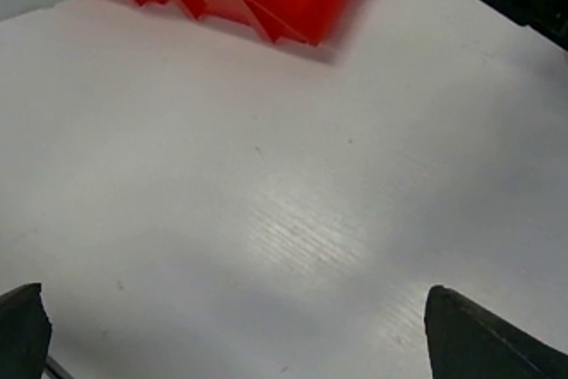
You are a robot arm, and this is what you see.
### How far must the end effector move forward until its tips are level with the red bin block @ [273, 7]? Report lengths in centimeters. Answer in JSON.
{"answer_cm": 37.5}

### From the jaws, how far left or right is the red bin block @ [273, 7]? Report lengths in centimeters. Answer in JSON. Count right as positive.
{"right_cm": 1.3}

